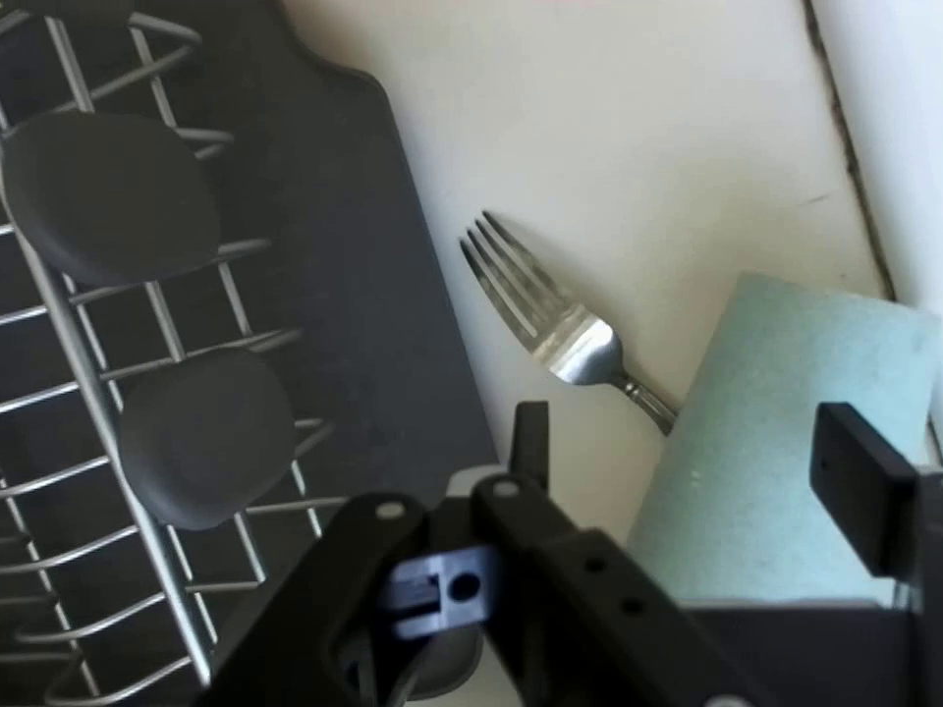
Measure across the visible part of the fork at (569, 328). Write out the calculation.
True size ≈ 2.5 cm
Endpoints: (539, 361), (588, 309)
Size in the image = √((588 - 539)² + (361 - 309)²) = 71 px
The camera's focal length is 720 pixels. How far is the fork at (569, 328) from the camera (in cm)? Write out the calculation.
Distance from the camera = focal length · true size / size in the image = 720 · 2.5 / 71 = 25.4 cm
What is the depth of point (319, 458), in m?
0.28
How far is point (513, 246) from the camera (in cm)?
25.7
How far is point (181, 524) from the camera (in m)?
0.17
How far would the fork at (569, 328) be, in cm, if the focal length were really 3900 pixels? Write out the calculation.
Distance from the camera = focal length · true size / size in the image = 3900 · 2.5 / 71 = 137.3 cm
